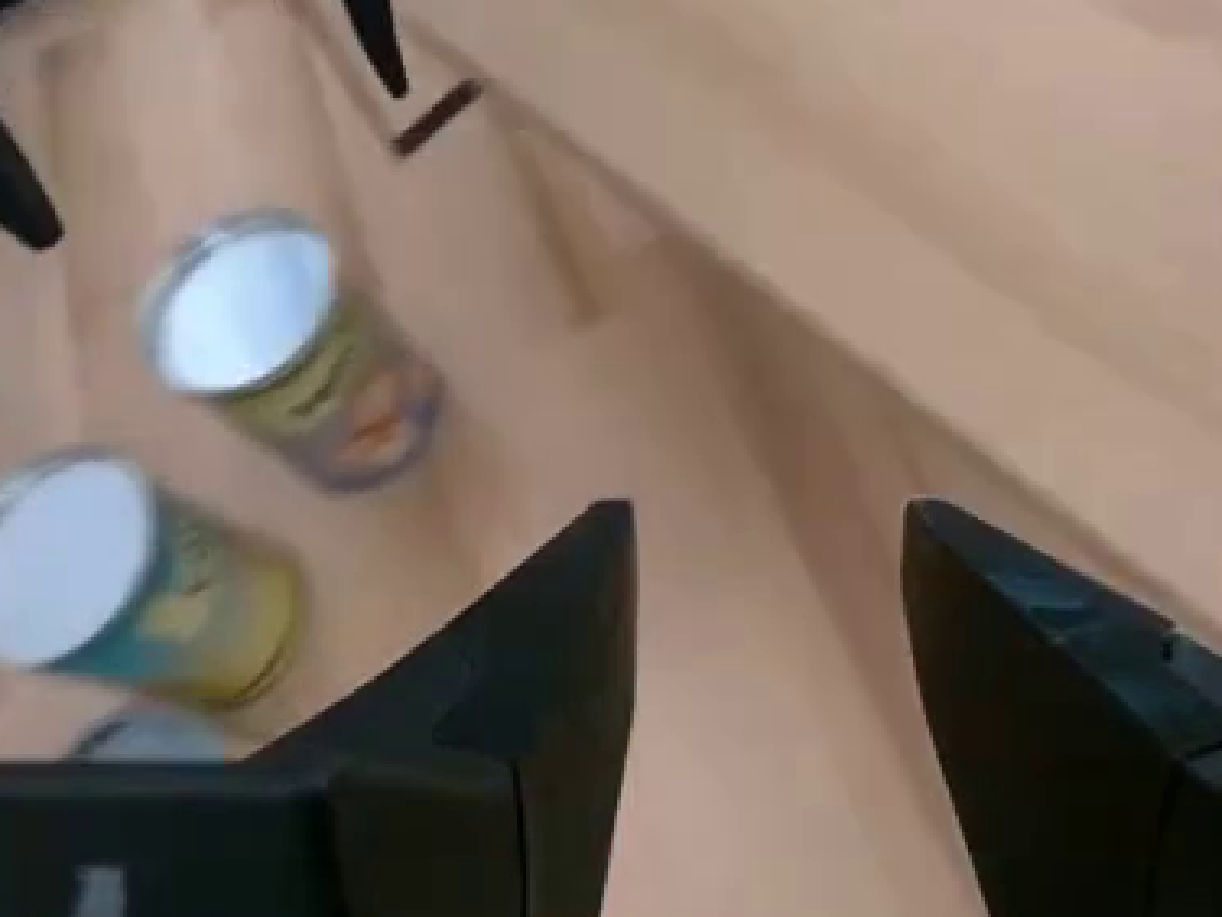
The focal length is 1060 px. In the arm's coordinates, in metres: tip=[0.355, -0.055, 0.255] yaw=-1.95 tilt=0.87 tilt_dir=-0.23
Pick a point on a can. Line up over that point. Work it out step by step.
Can: pixel (277, 346)
Spot straight below the gripper: (862, 802)
Offset right in the image ≈ -0.170 m
Offset up in the image ≈ 0.125 m
Image right, in the arm's axes = (cos(yaw), sin(yaw)) = (cos(-1.95), sin(-1.95)) = (-0.370, -0.929)
Image up, in the arm's axes = (-sin(yaw), cos(yaw)) = (0.929, -0.370)
Move = offset right × image right + offset up × image up = -0.170 × (-0.370, -0.929) + 0.125 × (0.929, -0.370) = (0.179, 0.112) m
Goal = tip + move = (0.355, -0.055) + (0.179, 0.112) = (0.534, 0.057) m
Length of the move = √(0.179² + 0.112²) = 0.211 m
Lined up already (within 0.02 m)? 0.211 ≥ 0.02, so no
